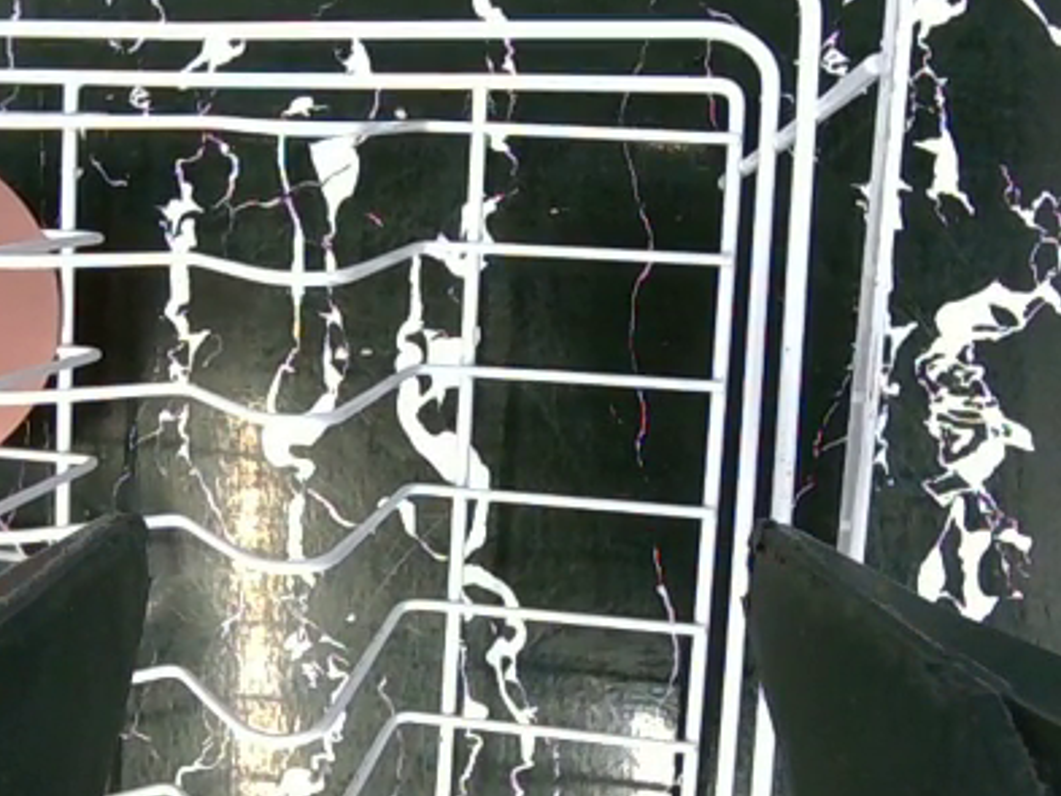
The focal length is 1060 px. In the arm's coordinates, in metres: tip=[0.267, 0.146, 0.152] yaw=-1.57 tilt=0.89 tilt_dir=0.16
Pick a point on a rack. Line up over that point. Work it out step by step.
Rack: at (749, 422)
Where the gripper would land: (548, 484)
Gap right in the picture ~ 0.053 m
Gap up in the picture ~ 0.016 m
Picture right, in the arm's axes = (cos(yaw), sin(yaw)) = (cos(-1.57), sin(-1.57)) = (0.001, -1.000)
Picture up, in the arm's axes = (-sin(yaw), cos(yaw)) = (1.000, 0.001)
Move = gap right * picture right + gap up * picture up = 0.053 * (0.001, -1.000) + 0.016 * (1.000, 0.001) = (0.016, -0.053) m
New position = tip + move = (0.267, 0.146) + (0.016, -0.053) = (0.283, 0.093) m
Distance to move = sqrt(0.016**2 + (-0.053)**2) = 0.055 m
Lined up to begin with (within 0.02 m)? 0.055 >= 0.02, so no
